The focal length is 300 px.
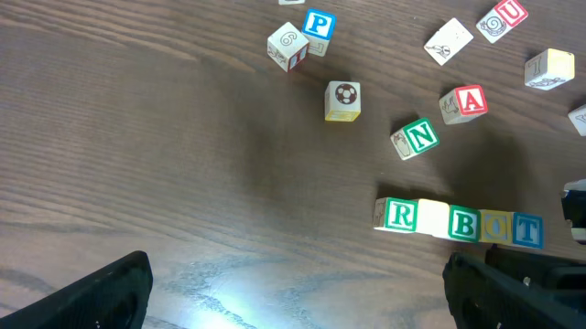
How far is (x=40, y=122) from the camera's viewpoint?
0.932ft

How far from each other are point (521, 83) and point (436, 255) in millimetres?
224

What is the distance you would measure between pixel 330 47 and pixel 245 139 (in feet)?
0.457

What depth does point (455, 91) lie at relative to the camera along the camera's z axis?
295 millimetres

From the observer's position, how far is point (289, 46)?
28.8 cm

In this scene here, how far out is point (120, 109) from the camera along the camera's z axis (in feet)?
0.961

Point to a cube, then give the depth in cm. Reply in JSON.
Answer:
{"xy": [465, 103], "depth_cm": 29.3}

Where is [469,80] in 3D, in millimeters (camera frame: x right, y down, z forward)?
(196, -95, 332)

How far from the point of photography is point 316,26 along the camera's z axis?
295 mm

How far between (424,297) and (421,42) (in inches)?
10.76

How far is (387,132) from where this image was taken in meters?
0.313

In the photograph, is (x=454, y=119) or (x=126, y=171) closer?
(x=126, y=171)

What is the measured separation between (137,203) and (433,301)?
0.974 feet

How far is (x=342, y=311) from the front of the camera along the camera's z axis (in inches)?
10.87

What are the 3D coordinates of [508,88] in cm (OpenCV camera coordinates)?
(24.3, -8.8, 33.5)

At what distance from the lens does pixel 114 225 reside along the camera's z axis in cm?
27.2

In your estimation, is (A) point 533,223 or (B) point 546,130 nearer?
(A) point 533,223
